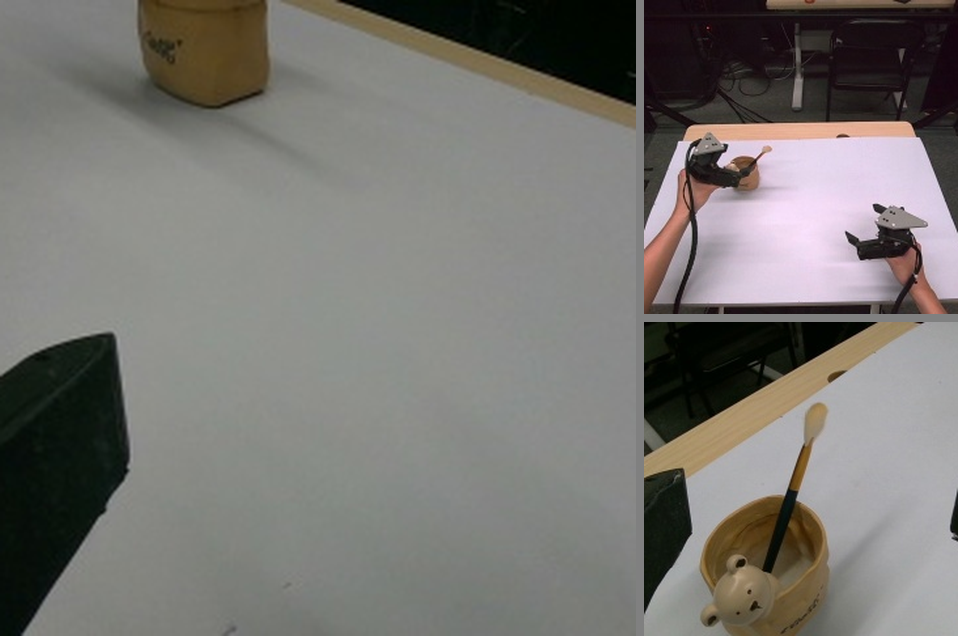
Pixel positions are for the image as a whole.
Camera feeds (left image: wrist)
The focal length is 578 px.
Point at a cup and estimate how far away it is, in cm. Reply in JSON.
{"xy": [202, 46], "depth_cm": 33.2}
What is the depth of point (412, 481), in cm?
17.9
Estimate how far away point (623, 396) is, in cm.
20.9
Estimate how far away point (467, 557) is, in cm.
16.2
